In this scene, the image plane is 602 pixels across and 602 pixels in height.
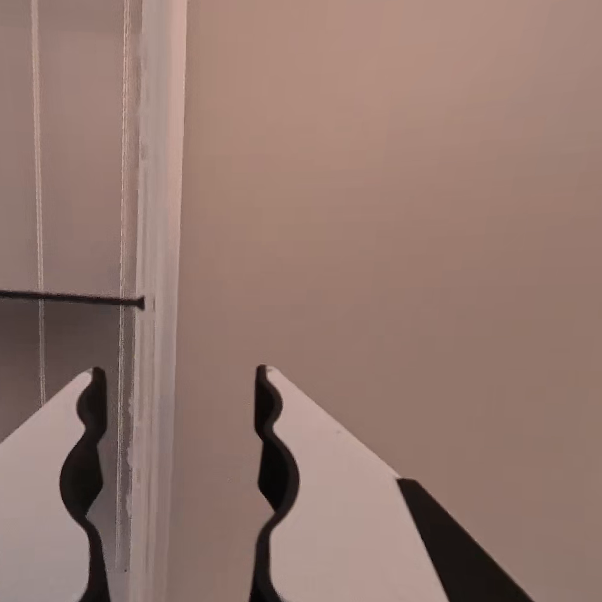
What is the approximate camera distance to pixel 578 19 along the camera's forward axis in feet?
0.885

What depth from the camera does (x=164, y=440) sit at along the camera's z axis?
141mm

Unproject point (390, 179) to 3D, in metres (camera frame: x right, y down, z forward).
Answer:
(0.033, -0.046, 0.249)

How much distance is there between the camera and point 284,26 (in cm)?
23.5

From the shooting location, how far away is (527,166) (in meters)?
0.266

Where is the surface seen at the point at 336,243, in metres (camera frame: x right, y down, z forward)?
(0.011, -0.021, 0.243)

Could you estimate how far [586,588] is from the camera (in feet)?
1.008

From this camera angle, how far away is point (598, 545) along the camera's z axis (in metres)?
0.310

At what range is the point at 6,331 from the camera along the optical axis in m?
0.203

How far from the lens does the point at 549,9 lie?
0.869 ft

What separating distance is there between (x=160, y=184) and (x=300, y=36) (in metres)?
0.118

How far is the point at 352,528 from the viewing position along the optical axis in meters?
0.082

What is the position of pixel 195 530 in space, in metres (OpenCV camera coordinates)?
(-0.051, 0.112, 0.227)

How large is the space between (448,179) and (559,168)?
0.050 metres
